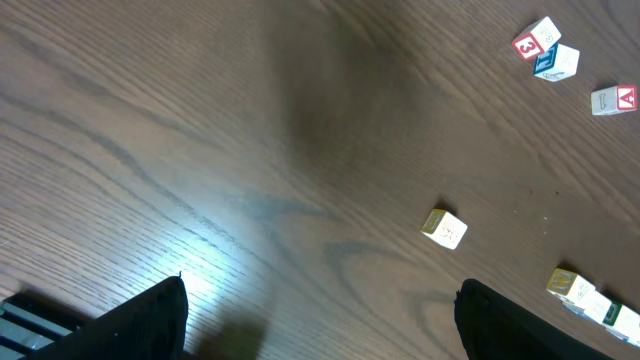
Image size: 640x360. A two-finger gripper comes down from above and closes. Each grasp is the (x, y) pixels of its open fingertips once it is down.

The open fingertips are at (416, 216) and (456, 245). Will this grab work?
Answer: Yes

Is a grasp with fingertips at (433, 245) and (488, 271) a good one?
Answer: No

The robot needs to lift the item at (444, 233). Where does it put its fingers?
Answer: [[409, 214], [464, 245]]

